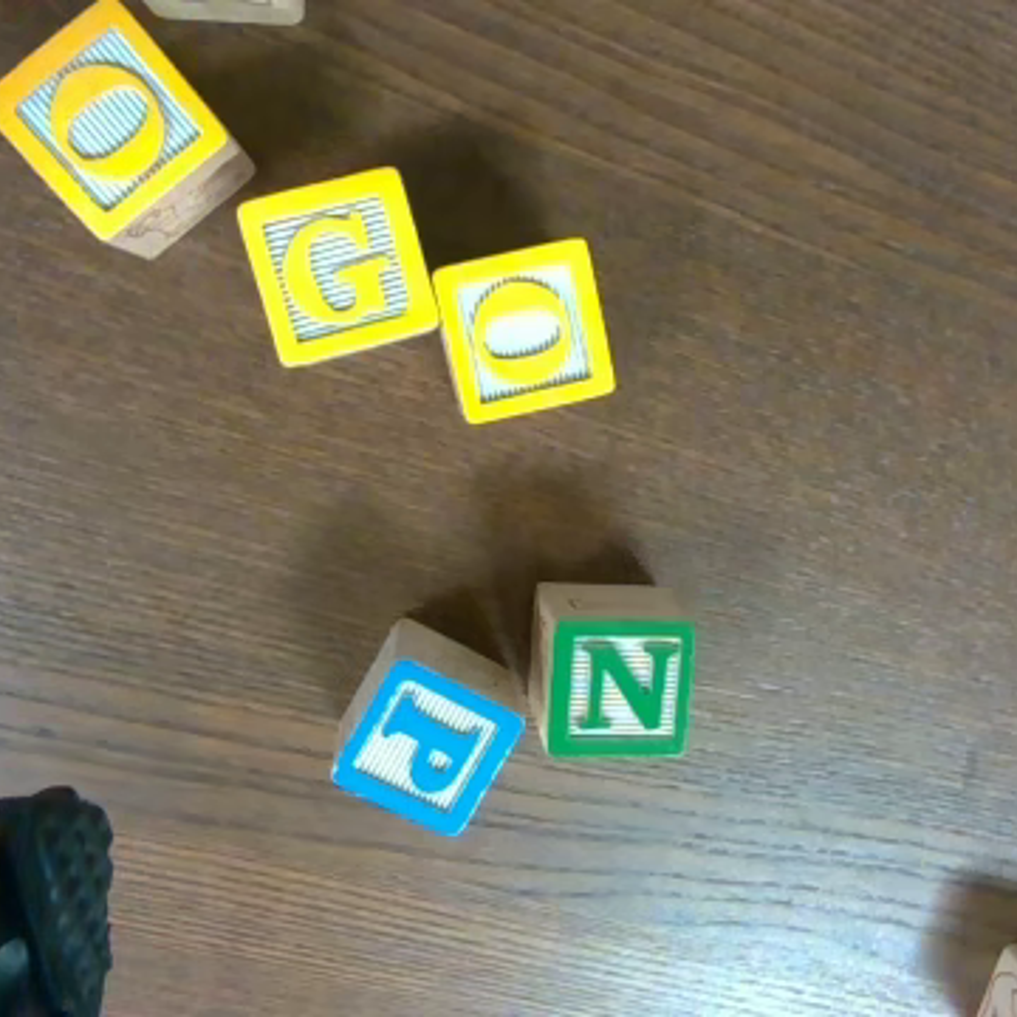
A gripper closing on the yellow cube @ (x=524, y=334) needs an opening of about 0.030 metres.
